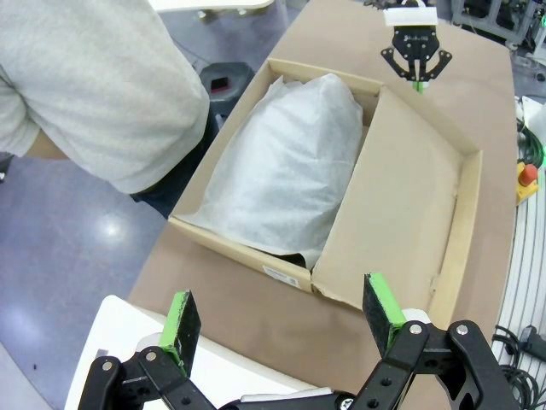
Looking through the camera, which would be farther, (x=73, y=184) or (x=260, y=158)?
(x=73, y=184)

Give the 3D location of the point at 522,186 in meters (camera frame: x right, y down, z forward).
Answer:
(0.549, -0.051, 0.527)

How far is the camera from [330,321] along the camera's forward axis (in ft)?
1.444

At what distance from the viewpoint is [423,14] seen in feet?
1.083

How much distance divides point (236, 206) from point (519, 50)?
8.833 feet

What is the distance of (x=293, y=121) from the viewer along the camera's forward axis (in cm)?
44.3

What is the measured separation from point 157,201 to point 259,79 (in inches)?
17.62

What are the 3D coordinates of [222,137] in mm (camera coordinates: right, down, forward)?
(-79, -109, 462)

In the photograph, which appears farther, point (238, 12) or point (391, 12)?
point (238, 12)

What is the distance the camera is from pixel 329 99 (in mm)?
451

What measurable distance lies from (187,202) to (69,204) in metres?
1.919

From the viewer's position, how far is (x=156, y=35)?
1.673 feet

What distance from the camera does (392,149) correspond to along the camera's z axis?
16.48 inches

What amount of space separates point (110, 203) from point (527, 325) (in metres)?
2.054

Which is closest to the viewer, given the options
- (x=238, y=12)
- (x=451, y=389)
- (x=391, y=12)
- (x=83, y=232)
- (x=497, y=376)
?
(x=497, y=376)

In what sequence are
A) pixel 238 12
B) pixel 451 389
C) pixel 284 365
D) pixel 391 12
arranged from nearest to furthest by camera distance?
pixel 451 389
pixel 391 12
pixel 284 365
pixel 238 12

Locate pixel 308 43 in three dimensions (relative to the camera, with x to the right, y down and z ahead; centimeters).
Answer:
(8.5, -40.4, 68.2)

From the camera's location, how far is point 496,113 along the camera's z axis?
532 millimetres

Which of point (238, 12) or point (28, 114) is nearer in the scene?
point (28, 114)

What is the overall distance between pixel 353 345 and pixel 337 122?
34.5 cm

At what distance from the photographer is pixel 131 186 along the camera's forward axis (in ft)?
2.236

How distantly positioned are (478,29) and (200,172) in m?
2.559

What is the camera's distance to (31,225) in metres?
1.848
